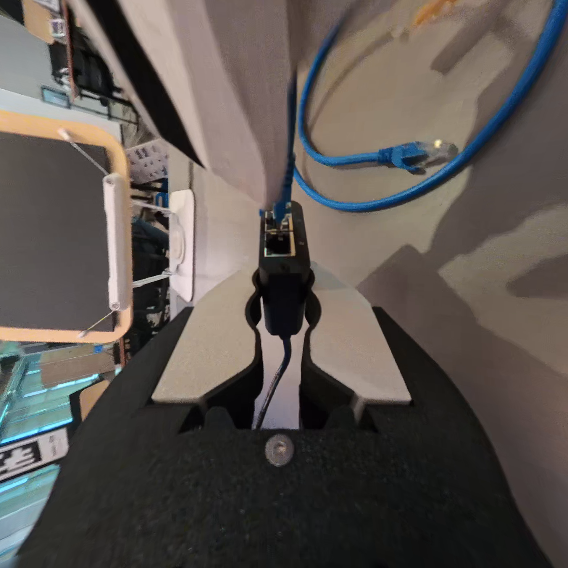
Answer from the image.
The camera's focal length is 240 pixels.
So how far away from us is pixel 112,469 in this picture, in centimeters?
I'd estimate 4.9 cm.
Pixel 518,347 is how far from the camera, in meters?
It's 0.118 m away.
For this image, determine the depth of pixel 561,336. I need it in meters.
0.106 m or so.
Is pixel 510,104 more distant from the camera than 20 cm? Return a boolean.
False
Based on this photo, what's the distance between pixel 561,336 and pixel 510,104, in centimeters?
Just about 11.0 cm.
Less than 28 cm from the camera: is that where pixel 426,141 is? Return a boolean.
True
